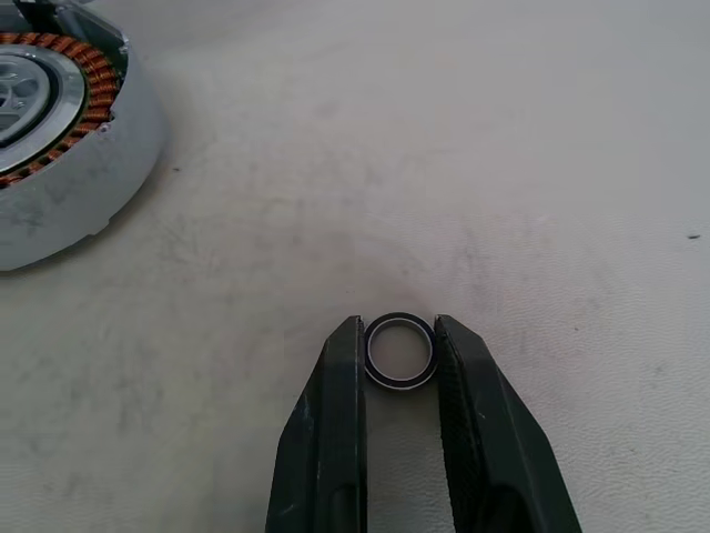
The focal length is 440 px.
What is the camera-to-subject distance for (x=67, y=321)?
0.111 m

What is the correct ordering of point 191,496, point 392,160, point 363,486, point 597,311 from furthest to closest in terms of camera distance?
point 392,160 > point 597,311 > point 191,496 > point 363,486

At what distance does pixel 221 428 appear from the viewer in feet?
0.317

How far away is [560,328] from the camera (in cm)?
10.8

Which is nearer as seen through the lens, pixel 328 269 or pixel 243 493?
pixel 243 493

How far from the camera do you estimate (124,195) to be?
4.84 inches

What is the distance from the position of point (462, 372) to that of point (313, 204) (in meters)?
0.071

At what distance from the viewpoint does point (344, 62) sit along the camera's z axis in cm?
16.3

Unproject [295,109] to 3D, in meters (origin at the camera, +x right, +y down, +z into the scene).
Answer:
(-0.018, -0.053, 0.151)

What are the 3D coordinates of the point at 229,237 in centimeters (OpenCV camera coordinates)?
(-3.3, -0.8, 12.3)

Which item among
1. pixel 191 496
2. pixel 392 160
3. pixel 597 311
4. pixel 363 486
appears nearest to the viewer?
pixel 363 486

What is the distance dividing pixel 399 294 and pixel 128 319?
0.229 feet

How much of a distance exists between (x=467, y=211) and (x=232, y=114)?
8.5 centimetres

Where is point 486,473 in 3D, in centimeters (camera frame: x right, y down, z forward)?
(1.9, 2.9, 6.1)

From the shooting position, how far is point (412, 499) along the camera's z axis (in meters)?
0.088

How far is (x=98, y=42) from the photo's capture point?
13.7cm

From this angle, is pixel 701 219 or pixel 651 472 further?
pixel 701 219

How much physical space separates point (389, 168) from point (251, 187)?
1.70 inches

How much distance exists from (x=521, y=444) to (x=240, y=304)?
7.4 centimetres

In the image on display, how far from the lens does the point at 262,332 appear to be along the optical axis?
10.9 cm

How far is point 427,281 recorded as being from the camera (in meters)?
0.116

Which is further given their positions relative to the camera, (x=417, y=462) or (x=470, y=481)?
(x=417, y=462)

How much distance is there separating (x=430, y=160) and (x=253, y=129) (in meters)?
0.059
